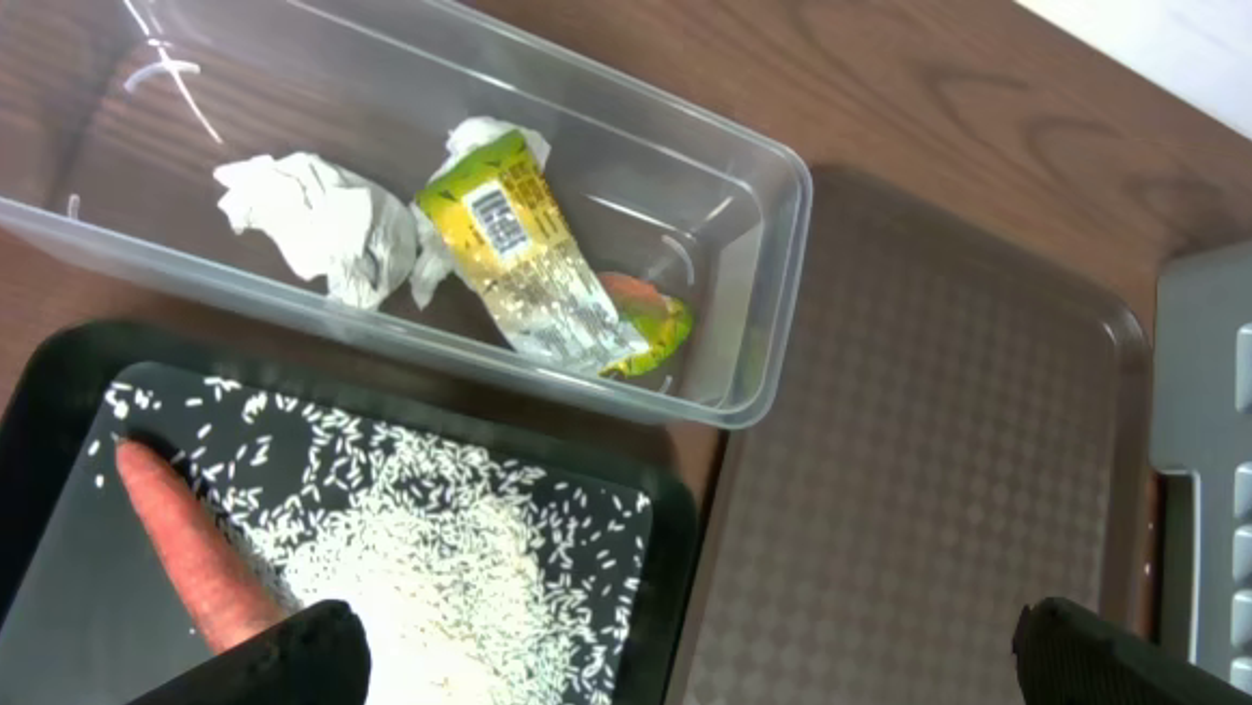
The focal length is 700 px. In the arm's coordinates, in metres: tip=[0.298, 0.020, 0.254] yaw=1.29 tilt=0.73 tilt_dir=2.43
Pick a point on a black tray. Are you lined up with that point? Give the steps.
Black tray: pixel (91, 352)
Where the gripper would land if it went straight down: (491, 554)
Offset right in the image ~ -0.171 m
Offset up in the image ~ 0.083 m
Image right, in the arm's axes = (cos(yaw), sin(yaw)) = (cos(1.29), sin(1.29)) = (0.277, 0.961)
Image up, in the arm's axes = (-sin(yaw), cos(yaw)) = (-0.961, 0.277)
Move = offset right * image right + offset up * image up = -0.171 * (0.277, 0.961) + 0.083 * (-0.961, 0.277) = (-0.127, -0.141) m
New position = tip + move = (0.298, 0.020) + (-0.127, -0.141) = (0.171, -0.121) m
Length of the move = sqrt((-0.127)**2 + (-0.141)**2) = 0.190 m
Lined up (within 0.02 m)? 0.190 >= 0.02, so no
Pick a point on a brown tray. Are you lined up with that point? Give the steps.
Brown tray: pixel (929, 492)
Where the gripper would land if it went straight down: (491, 554)
Offset right in the image ~ 0.259 m
Offset up in the image ~ 0.037 m
Image right, in the arm's axes = (cos(yaw), sin(yaw)) = (cos(1.29), sin(1.29)) = (0.277, 0.961)
Image up, in the arm's axes = (-sin(yaw), cos(yaw)) = (-0.961, 0.277)
Move = offset right * image right + offset up * image up = 0.259 * (0.277, 0.961) + 0.037 * (-0.961, 0.277) = (0.036, 0.259) m
New position = tip + move = (0.298, 0.020) + (0.036, 0.259) = (0.334, 0.279) m
Length of the move = sqrt(0.036**2 + 0.259**2) = 0.261 m
Lined up (within 0.02 m)? 0.261 >= 0.02, so no
